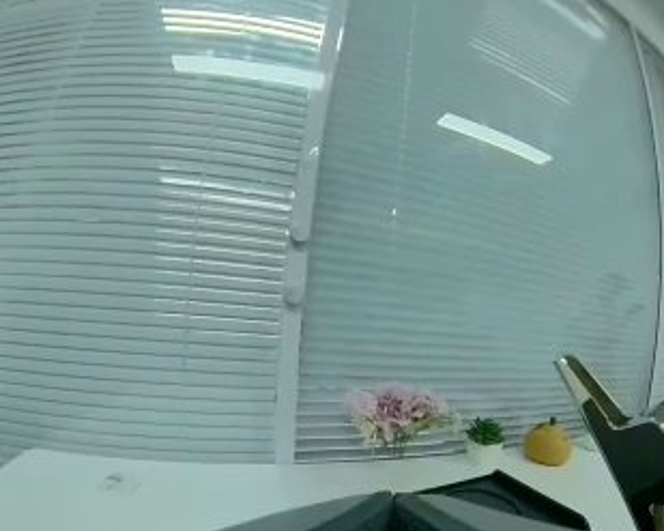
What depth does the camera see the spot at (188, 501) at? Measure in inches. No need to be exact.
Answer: Roughly 13 in.
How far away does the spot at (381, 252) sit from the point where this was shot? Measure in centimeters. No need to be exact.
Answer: Somewhere near 56 cm.
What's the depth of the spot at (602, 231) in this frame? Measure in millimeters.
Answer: Its depth is about 676 mm.
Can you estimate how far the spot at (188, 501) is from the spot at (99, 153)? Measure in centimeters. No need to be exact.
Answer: The distance is about 55 cm.
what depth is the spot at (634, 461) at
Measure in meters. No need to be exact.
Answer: I'd say 0.12 m.
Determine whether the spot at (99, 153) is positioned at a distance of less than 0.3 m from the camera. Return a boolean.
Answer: False
